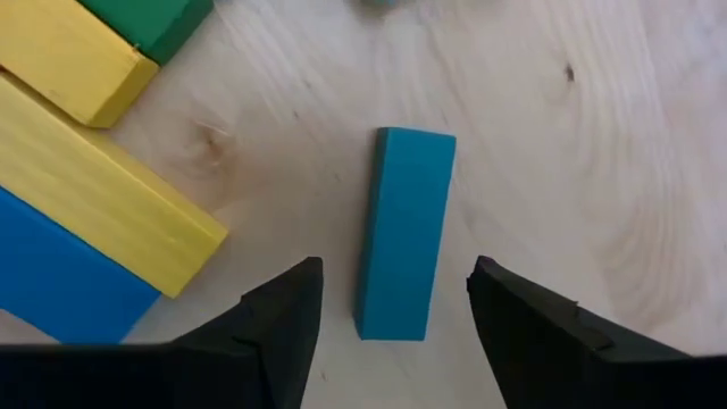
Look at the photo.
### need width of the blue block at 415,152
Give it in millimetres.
25 mm

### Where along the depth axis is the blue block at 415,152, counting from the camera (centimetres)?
11.7 cm

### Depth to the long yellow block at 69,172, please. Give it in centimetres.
10.1 cm

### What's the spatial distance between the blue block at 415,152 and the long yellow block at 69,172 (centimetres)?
9.9 cm

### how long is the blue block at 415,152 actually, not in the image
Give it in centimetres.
7.1 cm

